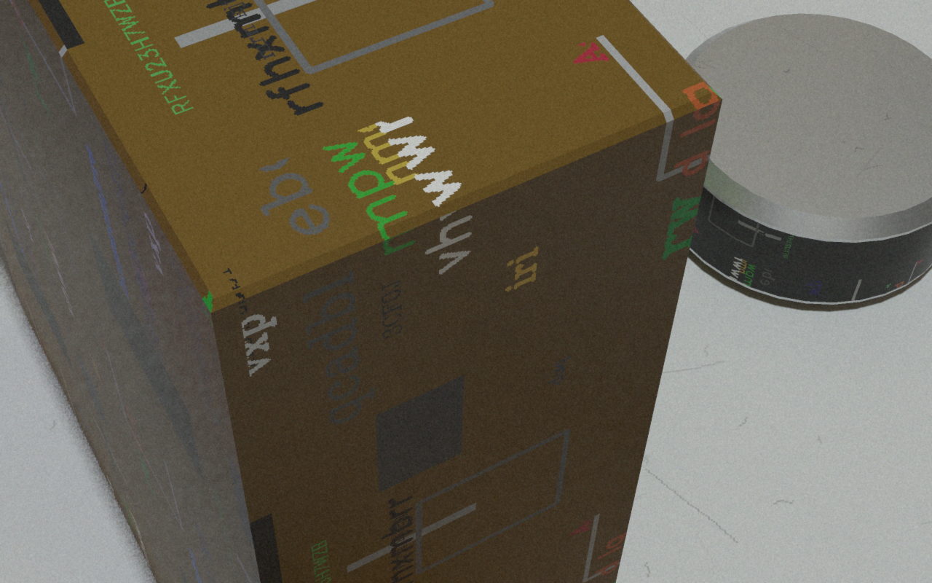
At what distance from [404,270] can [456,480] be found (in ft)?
0.160

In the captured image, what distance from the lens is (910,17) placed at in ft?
1.577

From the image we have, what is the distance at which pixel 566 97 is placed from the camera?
16.2 cm

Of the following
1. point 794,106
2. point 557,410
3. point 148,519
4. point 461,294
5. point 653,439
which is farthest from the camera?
point 794,106

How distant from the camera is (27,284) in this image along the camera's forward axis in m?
0.350

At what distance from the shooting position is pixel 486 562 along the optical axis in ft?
0.721

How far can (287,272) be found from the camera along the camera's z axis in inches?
5.77

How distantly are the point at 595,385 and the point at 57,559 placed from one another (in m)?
0.202

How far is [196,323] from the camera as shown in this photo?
0.506 ft

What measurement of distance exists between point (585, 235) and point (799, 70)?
0.864 ft

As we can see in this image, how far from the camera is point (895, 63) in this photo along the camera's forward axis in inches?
16.40

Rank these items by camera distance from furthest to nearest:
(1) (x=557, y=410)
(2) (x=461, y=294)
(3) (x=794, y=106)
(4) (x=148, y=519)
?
(3) (x=794, y=106), (4) (x=148, y=519), (1) (x=557, y=410), (2) (x=461, y=294)

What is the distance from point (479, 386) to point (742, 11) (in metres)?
0.328

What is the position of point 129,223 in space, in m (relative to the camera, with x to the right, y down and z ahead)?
(-0.038, -0.008, 0.169)

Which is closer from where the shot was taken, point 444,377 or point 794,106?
point 444,377

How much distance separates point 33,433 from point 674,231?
0.243 m

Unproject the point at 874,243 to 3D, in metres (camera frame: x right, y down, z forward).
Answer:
(0.105, -0.012, 0.384)

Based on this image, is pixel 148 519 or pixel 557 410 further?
pixel 148 519

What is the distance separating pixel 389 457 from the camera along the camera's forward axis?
182mm

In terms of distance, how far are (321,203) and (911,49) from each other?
308 millimetres

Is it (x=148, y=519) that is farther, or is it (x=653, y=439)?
(x=653, y=439)

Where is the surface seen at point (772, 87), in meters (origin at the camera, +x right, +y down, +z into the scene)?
(0.084, -0.056, 0.410)

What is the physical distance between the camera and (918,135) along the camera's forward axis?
0.400m
